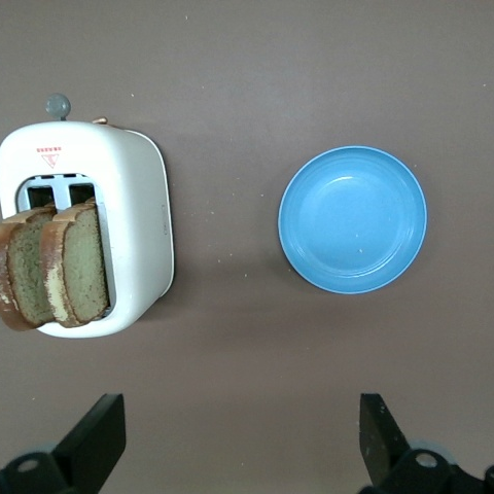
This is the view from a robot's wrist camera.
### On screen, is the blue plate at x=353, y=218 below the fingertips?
No.

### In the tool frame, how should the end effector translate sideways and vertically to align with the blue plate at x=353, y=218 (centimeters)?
The gripper should go 12.6 centimeters to the right and 7.3 centimeters up.

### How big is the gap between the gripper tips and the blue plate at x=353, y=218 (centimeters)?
Around 41.7 centimeters to the blue plate at x=353, y=218.

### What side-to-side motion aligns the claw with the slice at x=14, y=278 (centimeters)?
Approximately 20.5 centimeters to the left.

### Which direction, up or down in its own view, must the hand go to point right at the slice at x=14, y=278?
Go up.

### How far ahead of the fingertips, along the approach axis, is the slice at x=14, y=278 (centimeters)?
17.3 centimeters from the fingertips.

